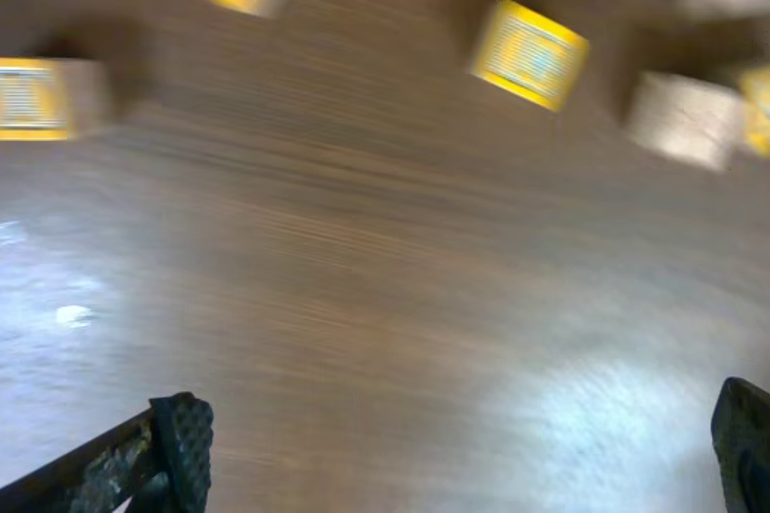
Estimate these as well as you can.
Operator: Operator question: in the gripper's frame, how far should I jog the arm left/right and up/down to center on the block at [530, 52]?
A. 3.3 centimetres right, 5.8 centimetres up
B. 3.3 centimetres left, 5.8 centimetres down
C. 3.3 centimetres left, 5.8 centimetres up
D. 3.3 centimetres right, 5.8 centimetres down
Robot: A
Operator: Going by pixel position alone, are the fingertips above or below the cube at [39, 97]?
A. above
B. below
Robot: B
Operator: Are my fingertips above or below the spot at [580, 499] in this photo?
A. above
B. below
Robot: A
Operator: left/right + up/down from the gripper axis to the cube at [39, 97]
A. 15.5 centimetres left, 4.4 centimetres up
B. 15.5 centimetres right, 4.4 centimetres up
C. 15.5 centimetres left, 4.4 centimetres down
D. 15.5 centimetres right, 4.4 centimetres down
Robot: A
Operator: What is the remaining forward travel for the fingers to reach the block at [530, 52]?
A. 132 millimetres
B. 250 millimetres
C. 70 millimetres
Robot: A
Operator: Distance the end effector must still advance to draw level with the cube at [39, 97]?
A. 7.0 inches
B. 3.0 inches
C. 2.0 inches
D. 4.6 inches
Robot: D
